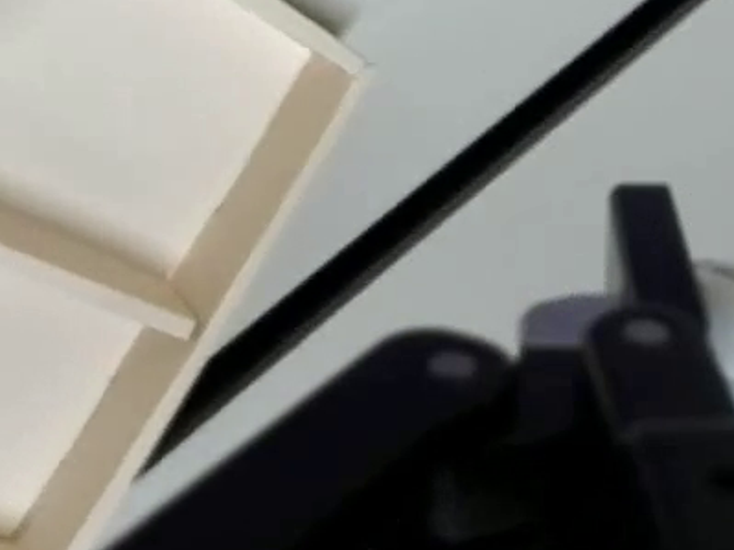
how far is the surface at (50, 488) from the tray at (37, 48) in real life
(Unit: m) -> I get 0.134 m.
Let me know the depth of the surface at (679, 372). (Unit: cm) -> I'd say 12.0 cm.
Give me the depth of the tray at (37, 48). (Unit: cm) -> It's roughly 35.9 cm from the lens.
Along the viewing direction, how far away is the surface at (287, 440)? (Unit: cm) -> Approximately 11.2 cm.
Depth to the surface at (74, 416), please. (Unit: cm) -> I'd estimate 41.3 cm.
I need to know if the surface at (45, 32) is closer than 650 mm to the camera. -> yes
